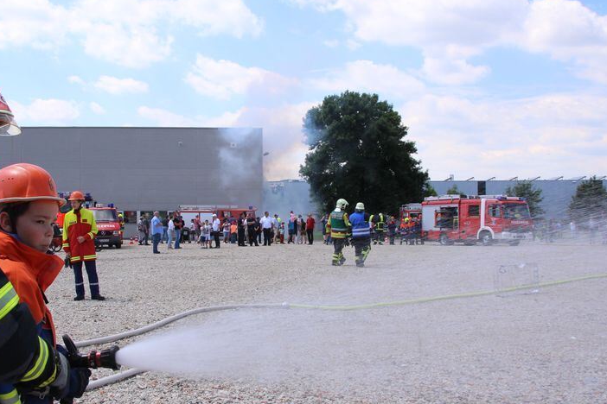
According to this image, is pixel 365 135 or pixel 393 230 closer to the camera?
pixel 393 230

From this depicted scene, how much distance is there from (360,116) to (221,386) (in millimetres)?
48367

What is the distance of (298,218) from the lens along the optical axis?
116ft

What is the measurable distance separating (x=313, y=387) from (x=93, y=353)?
2.94 metres

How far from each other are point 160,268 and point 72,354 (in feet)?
47.7

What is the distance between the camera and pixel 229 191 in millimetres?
48760

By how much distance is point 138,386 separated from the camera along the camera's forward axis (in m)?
4.91

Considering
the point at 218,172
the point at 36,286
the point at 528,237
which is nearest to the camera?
the point at 36,286

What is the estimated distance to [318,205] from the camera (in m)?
52.9

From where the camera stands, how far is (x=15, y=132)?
209 centimetres

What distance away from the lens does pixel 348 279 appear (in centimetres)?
1268

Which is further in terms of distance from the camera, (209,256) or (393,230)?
(393,230)

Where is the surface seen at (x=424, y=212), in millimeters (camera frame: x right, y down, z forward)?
(6776, 613, 34987)

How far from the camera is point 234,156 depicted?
160 feet

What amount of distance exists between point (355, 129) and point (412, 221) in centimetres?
1810

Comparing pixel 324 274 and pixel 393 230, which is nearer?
pixel 324 274

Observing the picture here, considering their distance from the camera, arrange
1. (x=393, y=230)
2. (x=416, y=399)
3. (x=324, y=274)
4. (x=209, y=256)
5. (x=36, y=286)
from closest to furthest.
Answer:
(x=36, y=286) → (x=416, y=399) → (x=324, y=274) → (x=209, y=256) → (x=393, y=230)

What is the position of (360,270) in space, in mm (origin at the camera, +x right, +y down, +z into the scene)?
(1348, 1647, 14759)

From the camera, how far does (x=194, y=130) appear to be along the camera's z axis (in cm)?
4940

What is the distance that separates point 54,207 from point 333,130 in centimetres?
4939

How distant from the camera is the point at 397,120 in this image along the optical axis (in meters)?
52.6

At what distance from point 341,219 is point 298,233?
1854 centimetres

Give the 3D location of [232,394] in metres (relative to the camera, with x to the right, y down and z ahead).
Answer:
(-0.55, 1.47, 4.64)
